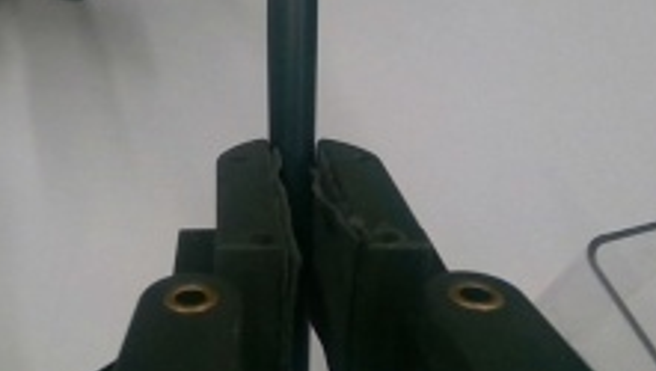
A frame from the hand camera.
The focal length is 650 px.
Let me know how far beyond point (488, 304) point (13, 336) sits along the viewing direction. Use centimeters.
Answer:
Approximately 15.0 centimetres.
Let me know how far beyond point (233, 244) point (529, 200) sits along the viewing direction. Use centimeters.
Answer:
Approximately 22.7 centimetres.
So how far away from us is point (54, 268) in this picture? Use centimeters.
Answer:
Looks like 23.8 centimetres.
